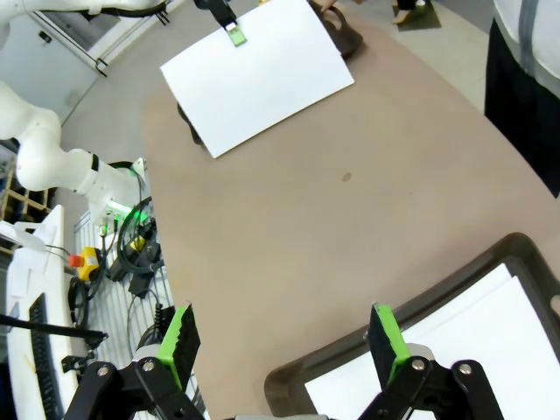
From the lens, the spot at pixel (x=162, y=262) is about 71.5 cm away.
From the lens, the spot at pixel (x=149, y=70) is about 287.0 cm away.
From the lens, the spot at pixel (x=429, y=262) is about 36.8 cm away.
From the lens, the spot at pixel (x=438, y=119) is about 42.7 cm away.
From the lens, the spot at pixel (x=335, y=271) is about 41.8 cm away.
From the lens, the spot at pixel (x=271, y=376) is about 37.0 cm away.
